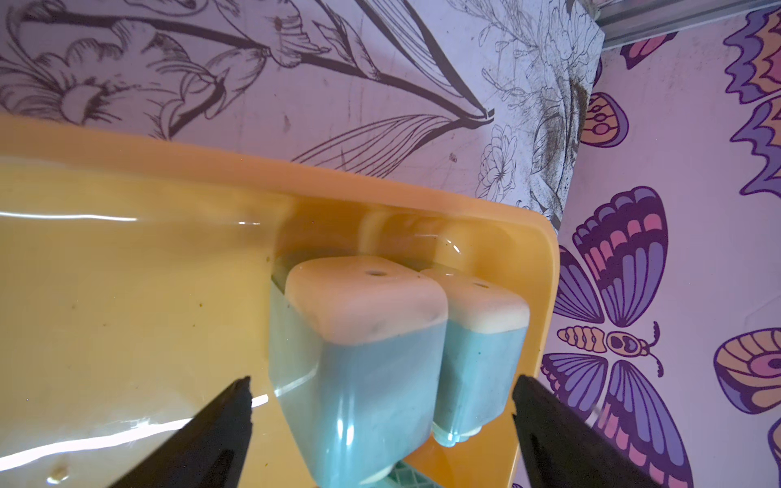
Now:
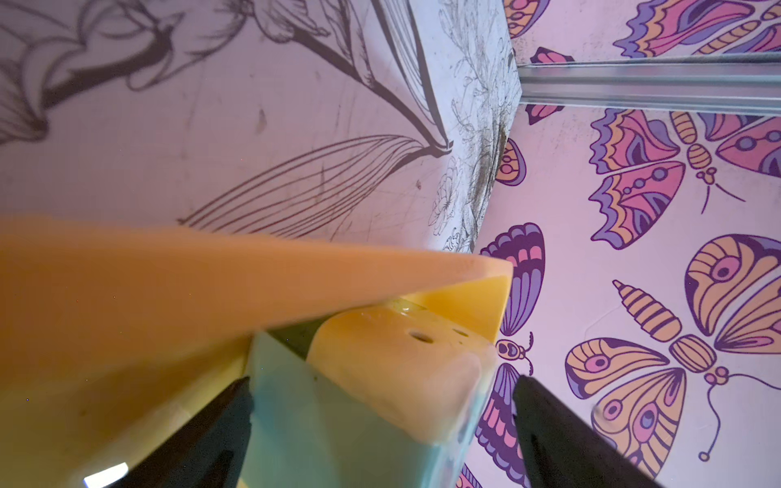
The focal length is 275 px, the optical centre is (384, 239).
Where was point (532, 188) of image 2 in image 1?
[639, 144]
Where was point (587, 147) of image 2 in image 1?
[720, 72]
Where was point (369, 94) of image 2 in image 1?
[377, 85]
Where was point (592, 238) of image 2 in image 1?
[743, 192]
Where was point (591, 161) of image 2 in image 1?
[729, 90]
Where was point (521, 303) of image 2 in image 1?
[637, 286]
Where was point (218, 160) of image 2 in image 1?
[260, 154]
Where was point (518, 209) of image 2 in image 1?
[621, 173]
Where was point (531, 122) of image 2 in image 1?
[630, 65]
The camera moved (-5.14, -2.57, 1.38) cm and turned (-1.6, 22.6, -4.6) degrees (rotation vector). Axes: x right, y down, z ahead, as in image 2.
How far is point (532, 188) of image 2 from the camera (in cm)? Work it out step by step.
Match in image 1: (639, 144)
Lens distortion: small
Without the rotation = (639, 144) rotated by (1.6, -22.6, 4.6) degrees = (492, 170)
Parallax in x = 492 − 532 = -40 px
Pixels from centre = 492 − 384 = 108 px
Depth = (focal length × move right − pixels from centre × move ahead) ÷ parallax = (275 × (-5.14) − 108 × 1.38) ÷ (-40) = (-1413.5 − 149.04) ÷ (-40) = -1562.54 ÷ (-40) = 39.1 cm
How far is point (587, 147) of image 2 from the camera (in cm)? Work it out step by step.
Match in image 1: (720, 72)
Lens distortion: small, but non-square pixels can throw off triangulation
Depth by eye ≈ 35.2 cm
